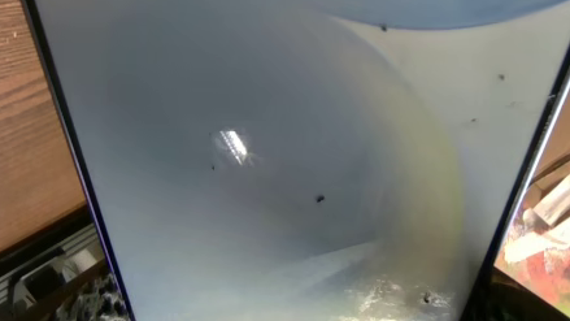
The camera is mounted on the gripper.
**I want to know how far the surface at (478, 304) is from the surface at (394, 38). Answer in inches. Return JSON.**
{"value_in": 2.5}

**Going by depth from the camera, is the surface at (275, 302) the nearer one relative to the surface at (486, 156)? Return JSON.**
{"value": false}

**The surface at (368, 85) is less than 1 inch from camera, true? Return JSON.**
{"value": false}

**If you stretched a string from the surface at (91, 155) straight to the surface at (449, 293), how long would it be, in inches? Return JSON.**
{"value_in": 2.9}

